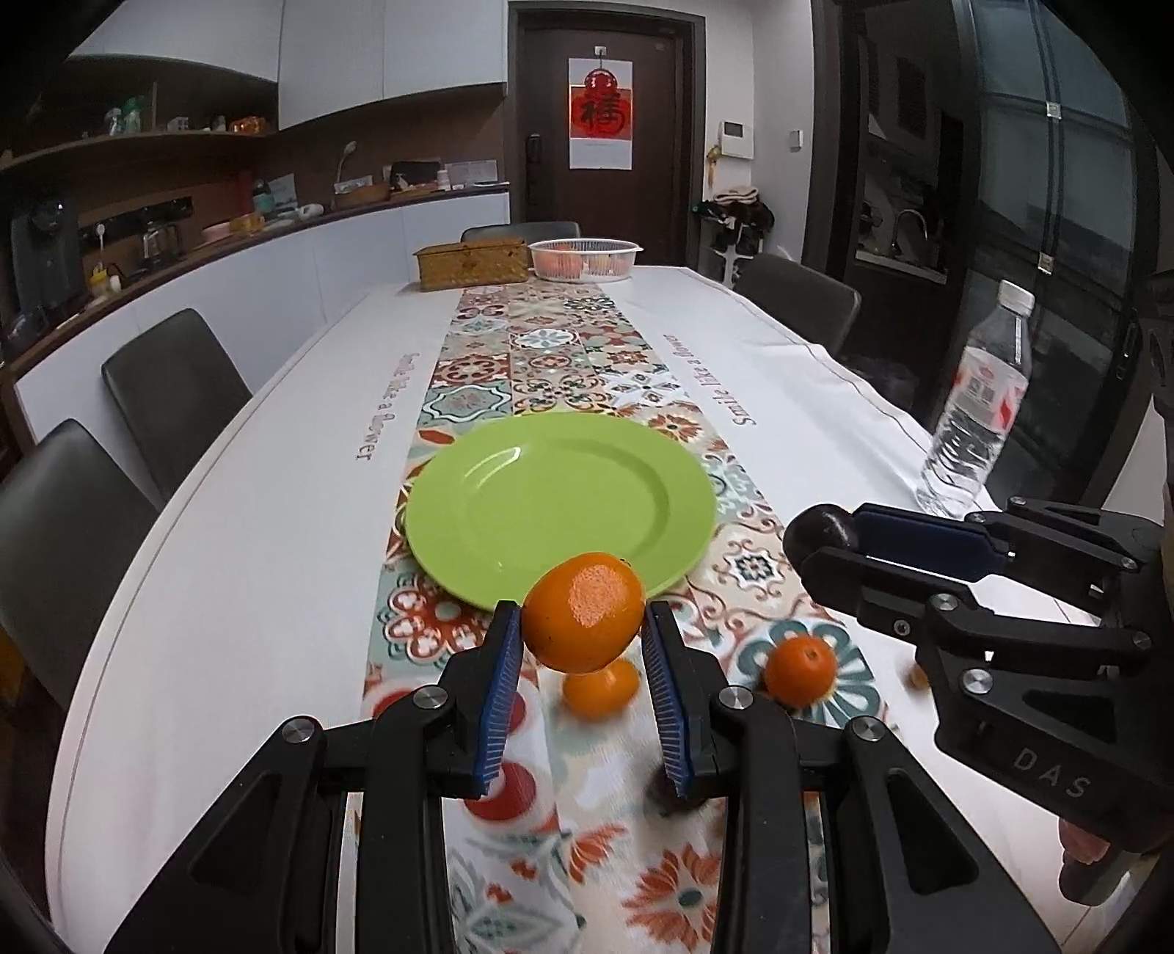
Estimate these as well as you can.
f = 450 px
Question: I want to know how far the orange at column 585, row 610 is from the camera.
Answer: 10.8 cm

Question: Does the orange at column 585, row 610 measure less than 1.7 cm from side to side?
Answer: no

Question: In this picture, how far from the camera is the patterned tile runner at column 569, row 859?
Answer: 15.0 cm

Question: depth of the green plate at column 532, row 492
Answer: 33.8 cm

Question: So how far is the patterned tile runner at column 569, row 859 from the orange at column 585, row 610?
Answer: 13.6 cm

